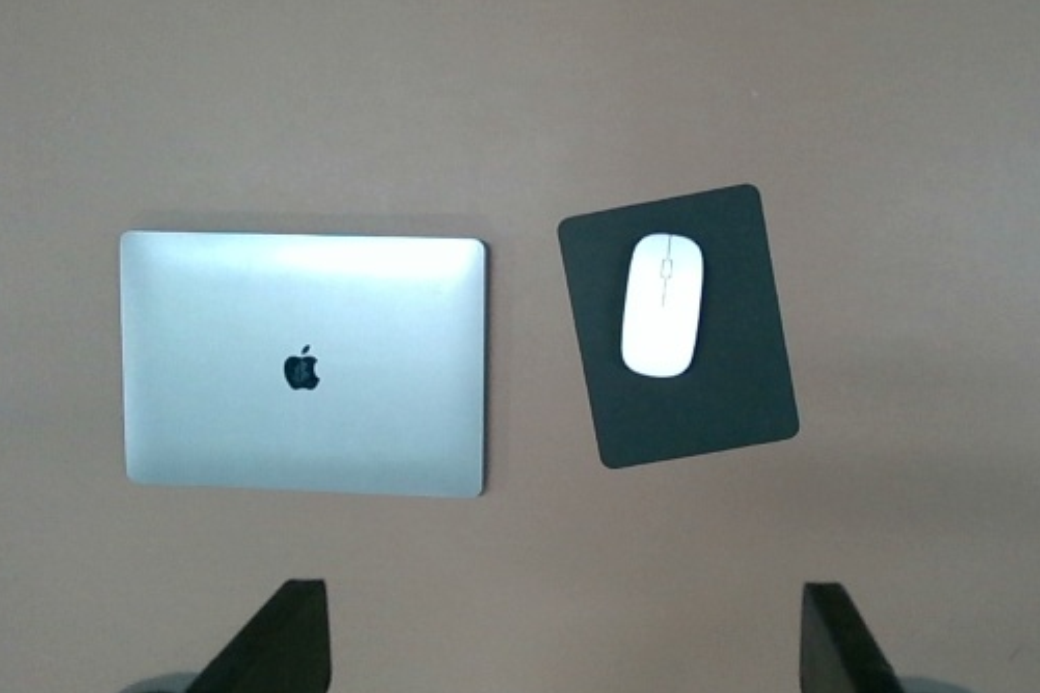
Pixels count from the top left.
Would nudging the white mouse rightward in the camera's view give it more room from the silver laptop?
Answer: yes
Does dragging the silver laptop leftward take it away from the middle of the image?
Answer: yes
